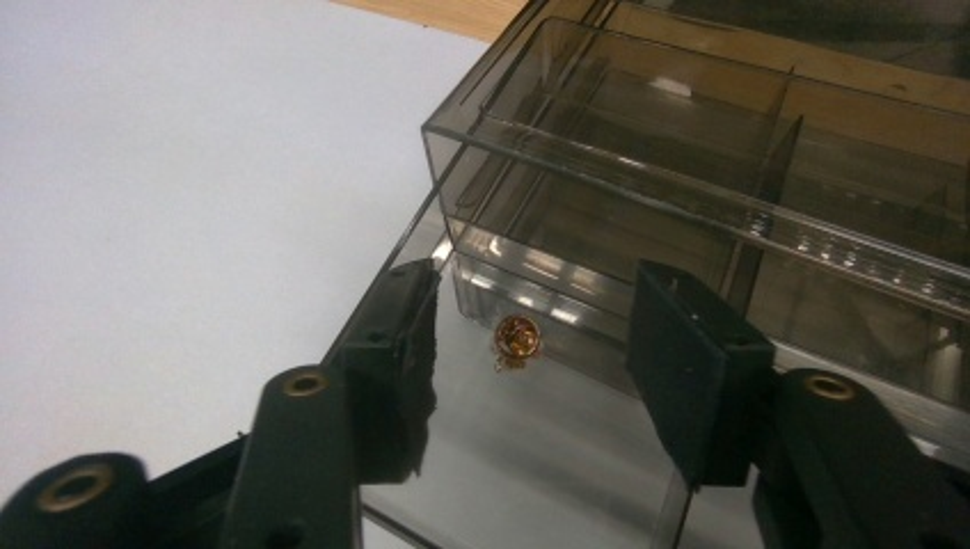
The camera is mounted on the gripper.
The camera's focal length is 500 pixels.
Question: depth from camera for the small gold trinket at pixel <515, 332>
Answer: About 0.12 m.

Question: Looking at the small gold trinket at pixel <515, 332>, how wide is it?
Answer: 0.01 m or so.

